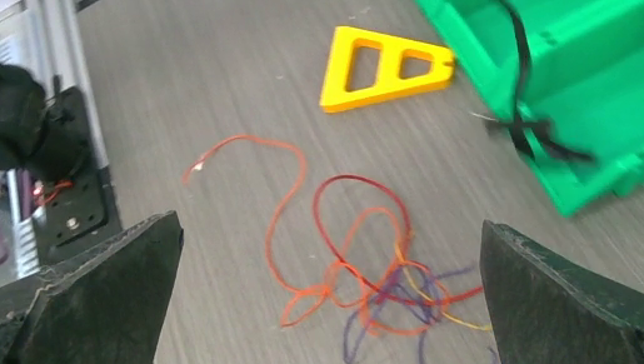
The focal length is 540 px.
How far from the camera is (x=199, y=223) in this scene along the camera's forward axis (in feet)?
1.796

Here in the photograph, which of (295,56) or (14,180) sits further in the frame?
(14,180)

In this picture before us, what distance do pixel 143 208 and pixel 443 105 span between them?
0.326m

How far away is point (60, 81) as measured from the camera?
0.682m

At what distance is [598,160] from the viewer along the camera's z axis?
44.5 centimetres

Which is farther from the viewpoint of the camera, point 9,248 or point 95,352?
point 9,248

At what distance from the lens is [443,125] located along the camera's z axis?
1.654ft

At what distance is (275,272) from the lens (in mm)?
500

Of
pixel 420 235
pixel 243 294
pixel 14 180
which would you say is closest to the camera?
pixel 420 235

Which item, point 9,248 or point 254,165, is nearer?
point 254,165

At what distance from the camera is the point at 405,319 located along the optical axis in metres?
0.448

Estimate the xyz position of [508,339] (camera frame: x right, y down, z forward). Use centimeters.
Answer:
(4.4, 3.7, 12.6)

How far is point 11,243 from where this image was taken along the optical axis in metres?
0.612

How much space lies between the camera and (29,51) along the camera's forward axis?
732 mm

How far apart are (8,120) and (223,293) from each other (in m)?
0.255

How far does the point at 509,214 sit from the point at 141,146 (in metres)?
0.397

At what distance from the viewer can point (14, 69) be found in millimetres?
520

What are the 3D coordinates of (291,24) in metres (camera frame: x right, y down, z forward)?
(-0.034, -0.178, 0.610)

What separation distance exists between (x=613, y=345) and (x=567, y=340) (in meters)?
0.016

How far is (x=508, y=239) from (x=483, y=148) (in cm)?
37.4

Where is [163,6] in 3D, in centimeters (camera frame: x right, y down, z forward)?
(-20.2, -22.3, 68.8)

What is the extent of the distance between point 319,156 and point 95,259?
42.8 centimetres

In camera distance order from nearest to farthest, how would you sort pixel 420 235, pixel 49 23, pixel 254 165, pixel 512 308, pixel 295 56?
pixel 512 308
pixel 420 235
pixel 254 165
pixel 295 56
pixel 49 23
